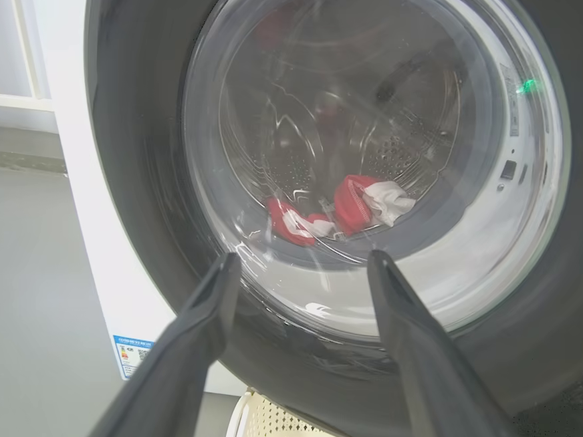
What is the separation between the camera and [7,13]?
108.4 cm

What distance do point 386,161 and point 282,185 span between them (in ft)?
0.475

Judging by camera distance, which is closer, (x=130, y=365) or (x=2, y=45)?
(x=130, y=365)

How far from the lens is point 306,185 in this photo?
17.94 inches

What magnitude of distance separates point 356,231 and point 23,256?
3.070 ft

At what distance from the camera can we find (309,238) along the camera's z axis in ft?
1.432

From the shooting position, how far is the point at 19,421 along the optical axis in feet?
1.712

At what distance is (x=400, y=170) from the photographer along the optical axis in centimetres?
43.1

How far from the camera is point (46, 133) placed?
1.354 meters

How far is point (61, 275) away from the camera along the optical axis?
2.779 feet

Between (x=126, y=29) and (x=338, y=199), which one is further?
(x=338, y=199)

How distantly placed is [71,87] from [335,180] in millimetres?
317

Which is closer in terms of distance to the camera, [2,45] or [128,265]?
[128,265]

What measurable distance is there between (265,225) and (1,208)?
3.731 ft

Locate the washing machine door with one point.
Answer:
[144,176]

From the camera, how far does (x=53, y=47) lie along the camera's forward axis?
311mm

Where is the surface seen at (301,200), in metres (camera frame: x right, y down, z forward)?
(0.016, -0.024, 0.459)

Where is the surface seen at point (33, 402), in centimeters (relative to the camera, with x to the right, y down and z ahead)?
(-45.5, 32.5, 55.3)
